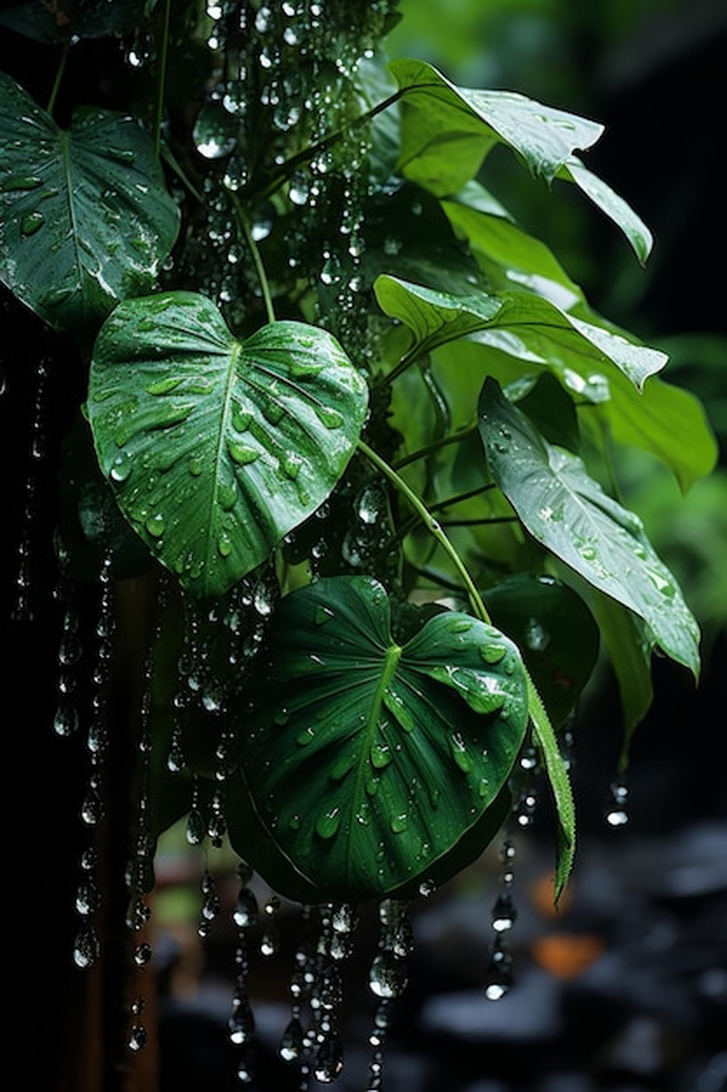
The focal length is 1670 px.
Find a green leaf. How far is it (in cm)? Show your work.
Pixel: (377, 735)
Edges: (339, 895), (380, 585)
Span in pixels = √((380 - 339)² + (895 - 585)²) = 313 px
Physical span ≈ 12.4 cm
Distance from the camera = focal length × physical span / span in pixels = 1670 × 12.4 / 313 = 66.2 cm
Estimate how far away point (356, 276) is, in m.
0.82
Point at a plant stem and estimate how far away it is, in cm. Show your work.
Pixel: (429, 527)
Edges: (361, 440), (489, 623)
Span in pixels = √((489 - 361)² + (623 - 440)²) = 223 px
Physical span ≈ 9.5 cm
Distance from the camera = focal length × physical span / span in pixels = 1670 × 9.5 / 223 = 71.1 cm
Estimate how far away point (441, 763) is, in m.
0.65
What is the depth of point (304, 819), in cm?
64.8
